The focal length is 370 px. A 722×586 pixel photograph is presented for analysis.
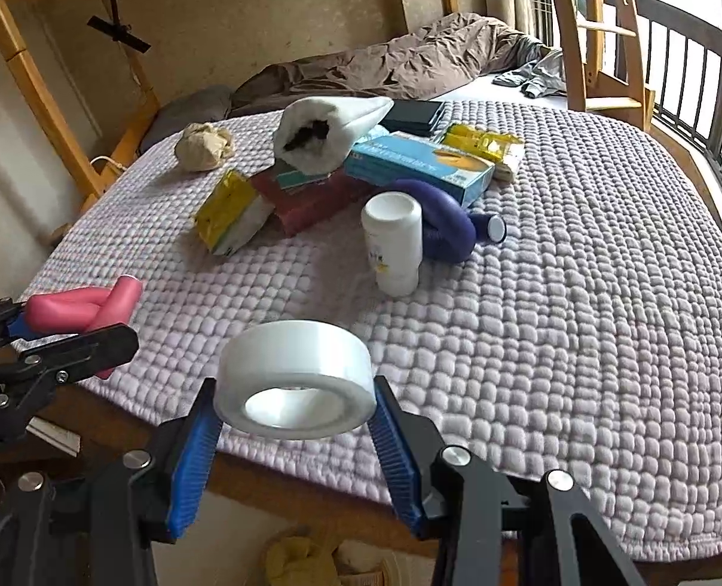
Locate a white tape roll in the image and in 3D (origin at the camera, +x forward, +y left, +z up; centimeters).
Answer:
(295, 380), at (8.8, 1.6, -2.2)

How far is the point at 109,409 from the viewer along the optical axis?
0.184 m

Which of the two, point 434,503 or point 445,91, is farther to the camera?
point 445,91

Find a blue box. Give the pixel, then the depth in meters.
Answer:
(422,168), 0.221 meters

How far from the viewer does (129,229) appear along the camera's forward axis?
0.310m

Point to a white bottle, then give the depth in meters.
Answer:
(392, 242), 0.179 meters

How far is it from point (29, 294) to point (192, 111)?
4.982ft

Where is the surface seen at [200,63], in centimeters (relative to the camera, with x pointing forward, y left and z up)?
(178.2, 92.1, 143.7)

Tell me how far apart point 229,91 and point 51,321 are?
6.528 ft

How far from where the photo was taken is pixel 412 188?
196 mm

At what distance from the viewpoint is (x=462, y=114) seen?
355 millimetres

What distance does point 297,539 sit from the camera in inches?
14.35

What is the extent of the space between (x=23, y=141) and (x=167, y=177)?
1.418 metres

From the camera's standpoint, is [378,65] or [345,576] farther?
[378,65]

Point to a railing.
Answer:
(703, 96)

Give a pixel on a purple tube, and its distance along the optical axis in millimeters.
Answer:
(446, 221), 191 millimeters

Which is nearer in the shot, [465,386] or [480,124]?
[465,386]

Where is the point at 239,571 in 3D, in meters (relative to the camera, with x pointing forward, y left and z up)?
(0.334, 0.132, -0.342)

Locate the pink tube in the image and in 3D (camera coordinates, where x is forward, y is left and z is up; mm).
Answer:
(88, 308), at (123, 114, -6)

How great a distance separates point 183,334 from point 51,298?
0.107 meters

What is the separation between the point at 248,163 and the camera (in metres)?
0.349

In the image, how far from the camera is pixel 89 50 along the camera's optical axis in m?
1.318

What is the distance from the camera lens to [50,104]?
0.649 m
